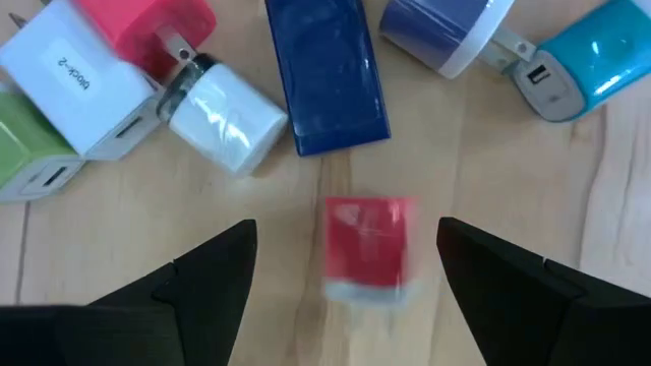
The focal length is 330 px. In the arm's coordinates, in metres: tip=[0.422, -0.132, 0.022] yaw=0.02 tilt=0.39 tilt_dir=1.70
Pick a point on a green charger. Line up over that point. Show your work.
Green charger: at (42, 162)
Spot straight below the gripper: (355, 236)
Gap right in the picture ≈ -0.110 m
Gap up in the picture ≈ 0.025 m
Picture right, in the arm's axes = (cos(yaw), sin(yaw)) = (cos(0.02), sin(0.02)) = (1.000, 0.020)
Picture up, in the arm's axes = (-sin(yaw), cos(yaw)) = (-0.020, 1.000)
Move = gap right * picture right + gap up * picture up = -0.110 * (1.000, 0.020) + 0.025 * (-0.020, 1.000) = (-0.111, 0.023) m
New position = tip + move = (0.422, -0.132) + (-0.111, 0.023) = (0.311, -0.109) m
Distance to move = sqrt((-0.111)^2 + 0.023^2) = 0.113 m
Lined up before the move (within 0.02 m)? 0.113 >= 0.02, so no
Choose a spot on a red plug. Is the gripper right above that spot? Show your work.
Red plug: at (367, 273)
Spot straight below the gripper: (355, 236)
Gap right in the picture ≈ 0.004 m
Gap up in the picture ≈ -0.012 m
Picture right, in the arm's axes = (cos(yaw), sin(yaw)) = (cos(0.02), sin(0.02)) = (1.000, 0.020)
Picture up, in the arm's axes = (-sin(yaw), cos(yaw)) = (-0.020, 1.000)
Move = gap right * picture right + gap up * picture up = 0.004 * (1.000, 0.020) + (-0.012) * (-0.020, 1.000) = (0.004, -0.012) m
New position = tip + move = (0.422, -0.132) + (0.004, -0.012) = (0.426, -0.144) m
Distance to move = sqrt(0.004^2 + (-0.012)^2) = 0.013 m
Lined up (within 0.02 m)? 0.013 < 0.02, so yes
